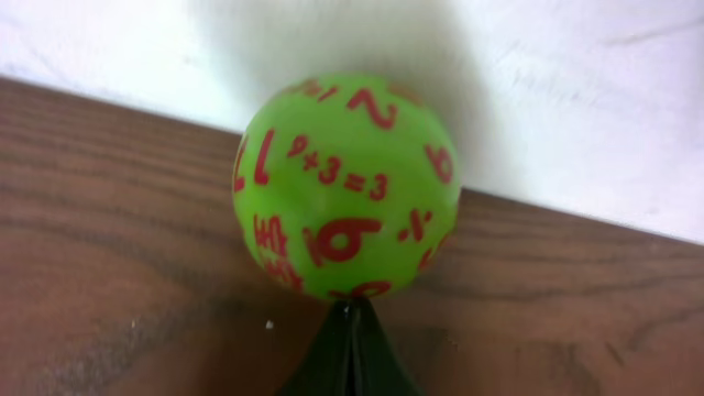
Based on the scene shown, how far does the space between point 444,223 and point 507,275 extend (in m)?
0.09

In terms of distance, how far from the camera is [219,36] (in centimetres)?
11.7

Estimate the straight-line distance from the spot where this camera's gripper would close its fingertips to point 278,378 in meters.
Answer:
0.04

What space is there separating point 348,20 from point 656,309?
0.21 m

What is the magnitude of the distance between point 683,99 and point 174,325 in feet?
0.63

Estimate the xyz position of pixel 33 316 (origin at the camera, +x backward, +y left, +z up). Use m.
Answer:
(-0.106, 0.095, -0.036)

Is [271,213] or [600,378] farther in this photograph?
[600,378]

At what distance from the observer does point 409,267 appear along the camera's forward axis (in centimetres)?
9.0

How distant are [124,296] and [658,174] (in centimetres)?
22.6

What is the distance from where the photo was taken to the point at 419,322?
0.464ft

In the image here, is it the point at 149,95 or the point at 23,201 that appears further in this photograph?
the point at 149,95

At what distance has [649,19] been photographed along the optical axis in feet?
0.33

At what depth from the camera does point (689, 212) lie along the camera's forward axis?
0.626 feet

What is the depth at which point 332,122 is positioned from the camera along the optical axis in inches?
3.23

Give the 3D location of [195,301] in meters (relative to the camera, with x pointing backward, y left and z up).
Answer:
(-0.121, 0.052, -0.036)

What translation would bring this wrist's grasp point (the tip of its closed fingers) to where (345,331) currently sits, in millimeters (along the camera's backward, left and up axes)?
(16, 0, 5)

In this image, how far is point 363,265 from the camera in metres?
0.08

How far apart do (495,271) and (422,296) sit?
41mm

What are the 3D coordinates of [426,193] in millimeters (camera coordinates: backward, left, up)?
(-85, -18, 1)

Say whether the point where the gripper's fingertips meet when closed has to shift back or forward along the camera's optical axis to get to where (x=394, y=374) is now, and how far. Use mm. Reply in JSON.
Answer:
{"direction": "back", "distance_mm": 34}

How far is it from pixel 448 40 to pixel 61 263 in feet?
0.47

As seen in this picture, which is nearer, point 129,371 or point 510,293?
point 129,371

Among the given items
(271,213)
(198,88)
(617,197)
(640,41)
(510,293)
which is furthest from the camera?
(617,197)

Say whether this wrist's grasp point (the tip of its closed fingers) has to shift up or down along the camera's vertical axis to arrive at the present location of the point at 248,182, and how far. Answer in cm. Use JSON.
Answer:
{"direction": "up", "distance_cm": 3.8}

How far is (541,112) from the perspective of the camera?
13.6 centimetres

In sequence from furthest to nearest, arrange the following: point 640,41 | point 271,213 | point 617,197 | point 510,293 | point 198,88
point 617,197, point 510,293, point 198,88, point 640,41, point 271,213

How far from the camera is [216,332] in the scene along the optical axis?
119 mm
